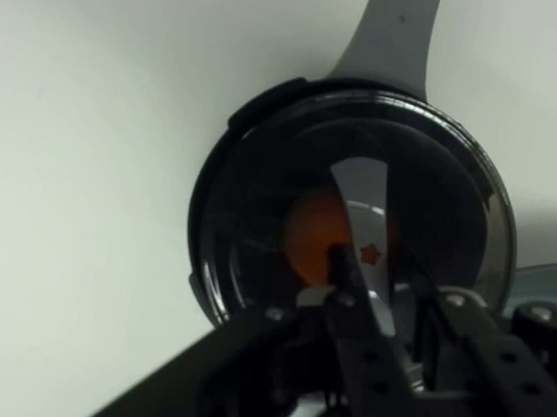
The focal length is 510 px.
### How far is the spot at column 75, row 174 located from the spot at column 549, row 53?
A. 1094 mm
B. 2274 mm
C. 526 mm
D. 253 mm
D.

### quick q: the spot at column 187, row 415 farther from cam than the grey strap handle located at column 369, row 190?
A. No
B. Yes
A.

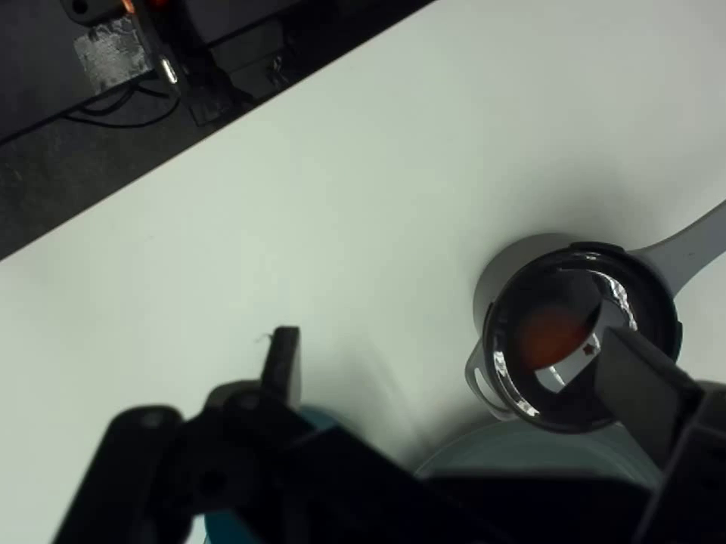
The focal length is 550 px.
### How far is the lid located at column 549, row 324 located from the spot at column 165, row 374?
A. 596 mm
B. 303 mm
B.

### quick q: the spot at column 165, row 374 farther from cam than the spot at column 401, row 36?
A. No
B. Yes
B.

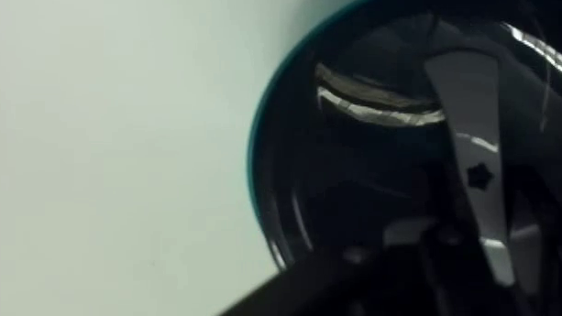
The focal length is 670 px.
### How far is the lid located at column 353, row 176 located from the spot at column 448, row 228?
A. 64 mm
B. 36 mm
A.

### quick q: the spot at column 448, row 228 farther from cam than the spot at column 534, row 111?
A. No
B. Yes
A.

